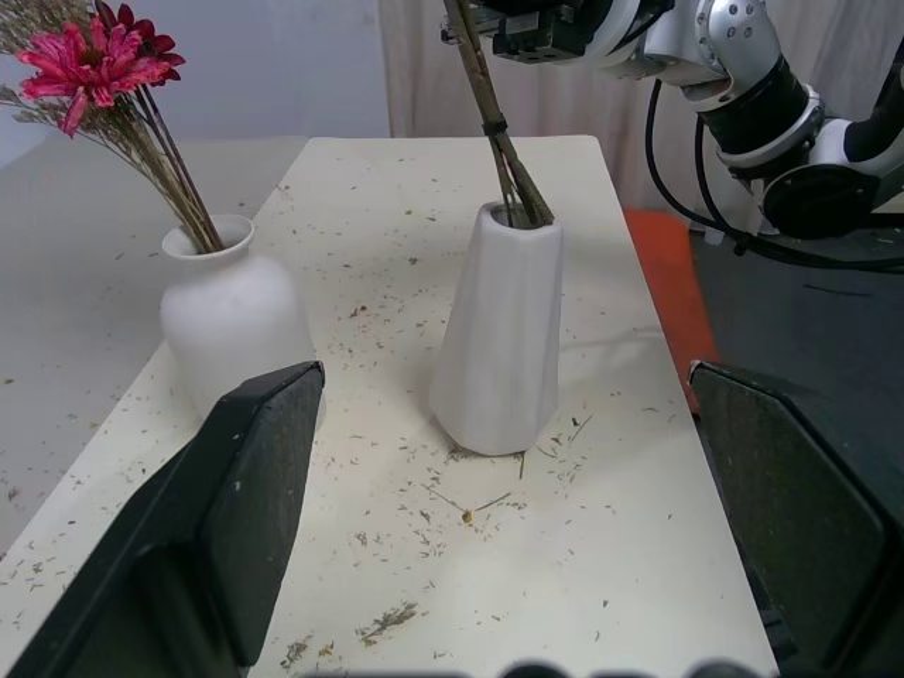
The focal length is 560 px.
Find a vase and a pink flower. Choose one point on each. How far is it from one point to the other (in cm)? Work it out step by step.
Vase: pixel (495, 387), depth ≈ 29.1 cm
Pink flower: pixel (95, 71), depth ≈ 23.4 cm
Difference in the image plane ≈ 22.3 cm
Depth difference = 29.1 - 23.4 = 5.7 cm
Straight-line distance = √(difference in the image plane² + depth difference²) = √(22.3² + 5.7²) = 23.0 cm
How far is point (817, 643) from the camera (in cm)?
6.8
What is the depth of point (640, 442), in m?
0.33
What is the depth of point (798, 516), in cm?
7.2
